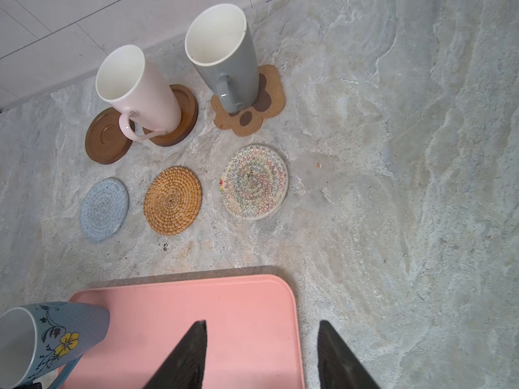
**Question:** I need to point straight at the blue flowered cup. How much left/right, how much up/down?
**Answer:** 24.0 cm left and 16.1 cm down to line up with the blue flowered cup.

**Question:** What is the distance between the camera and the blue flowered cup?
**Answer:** 26.6 cm from the camera.

